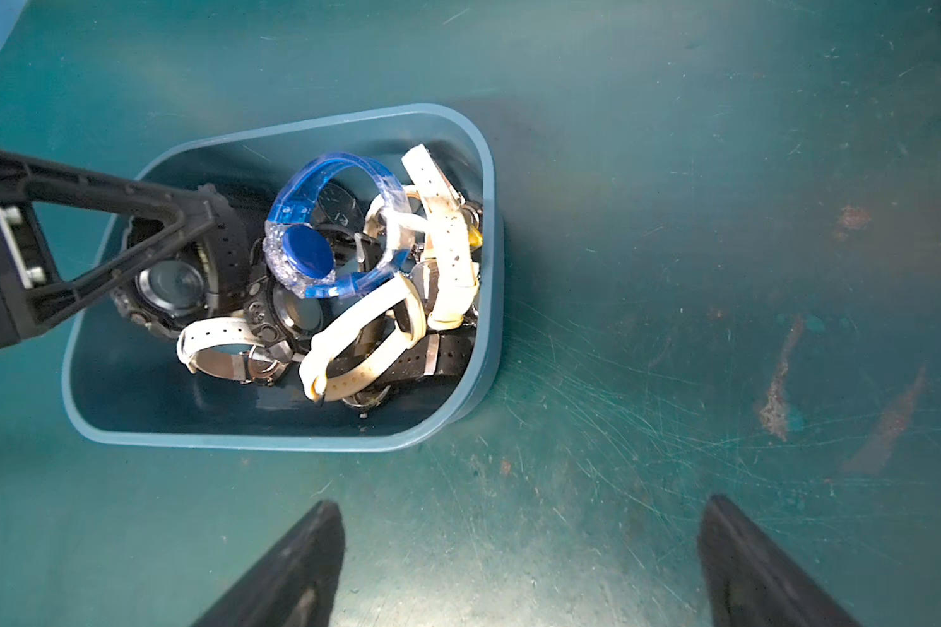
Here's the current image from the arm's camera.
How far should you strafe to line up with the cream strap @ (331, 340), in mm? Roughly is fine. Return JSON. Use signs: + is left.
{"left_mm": 90}

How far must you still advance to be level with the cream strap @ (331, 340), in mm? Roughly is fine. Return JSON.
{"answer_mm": 119}

